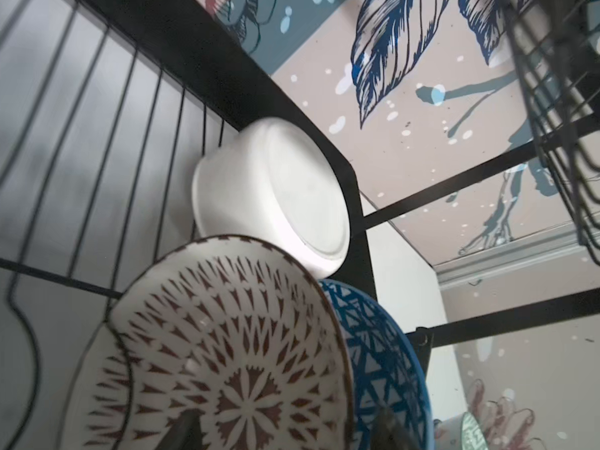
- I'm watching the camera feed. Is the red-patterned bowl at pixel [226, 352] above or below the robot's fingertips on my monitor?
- Above
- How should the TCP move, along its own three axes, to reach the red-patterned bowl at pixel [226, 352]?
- 2.6 cm to the left / 2.6 cm down / 5.0 cm forward
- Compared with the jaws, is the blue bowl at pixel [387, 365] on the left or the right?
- Right
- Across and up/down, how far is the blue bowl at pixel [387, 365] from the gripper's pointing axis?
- 4.4 cm to the right / 2.6 cm down
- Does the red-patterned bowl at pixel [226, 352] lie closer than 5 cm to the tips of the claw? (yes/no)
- No
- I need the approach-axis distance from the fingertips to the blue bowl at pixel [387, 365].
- 4.3 cm
